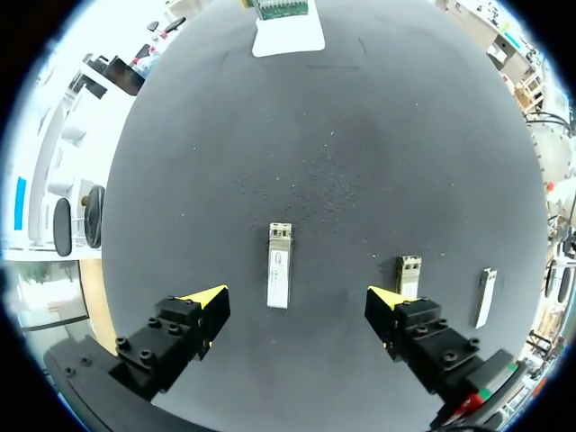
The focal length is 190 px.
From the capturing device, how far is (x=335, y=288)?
11.6 centimetres

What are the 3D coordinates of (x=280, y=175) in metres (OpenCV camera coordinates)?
(-0.011, -0.031, 0.129)

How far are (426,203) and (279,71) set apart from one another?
0.174 meters

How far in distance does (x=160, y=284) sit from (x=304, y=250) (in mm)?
137

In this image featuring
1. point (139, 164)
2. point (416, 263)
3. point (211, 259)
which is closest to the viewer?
point (416, 263)

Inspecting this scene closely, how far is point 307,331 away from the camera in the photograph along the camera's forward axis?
11.5 cm

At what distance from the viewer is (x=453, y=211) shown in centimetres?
10.9

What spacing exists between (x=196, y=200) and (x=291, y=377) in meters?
0.161

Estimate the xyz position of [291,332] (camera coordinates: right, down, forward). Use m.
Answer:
(-0.004, 0.079, 0.116)

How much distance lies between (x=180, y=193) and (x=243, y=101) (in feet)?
0.324

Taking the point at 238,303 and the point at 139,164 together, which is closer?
the point at 238,303

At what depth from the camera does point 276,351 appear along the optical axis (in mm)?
116

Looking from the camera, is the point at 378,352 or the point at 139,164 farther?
the point at 139,164

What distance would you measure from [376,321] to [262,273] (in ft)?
0.259

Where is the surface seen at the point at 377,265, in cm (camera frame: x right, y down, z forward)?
(5.3, 3.0, 11.4)

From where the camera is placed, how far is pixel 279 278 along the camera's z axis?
117 millimetres

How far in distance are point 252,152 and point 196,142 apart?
0.198ft

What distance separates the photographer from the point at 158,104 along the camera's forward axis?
0.162m

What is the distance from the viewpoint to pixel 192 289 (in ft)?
0.425

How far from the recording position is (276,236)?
0.118 meters

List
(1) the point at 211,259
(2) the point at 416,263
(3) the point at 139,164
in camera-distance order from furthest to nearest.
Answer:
(3) the point at 139,164, (1) the point at 211,259, (2) the point at 416,263

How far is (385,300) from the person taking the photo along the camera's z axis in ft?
0.248

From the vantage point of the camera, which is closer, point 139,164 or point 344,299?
point 344,299
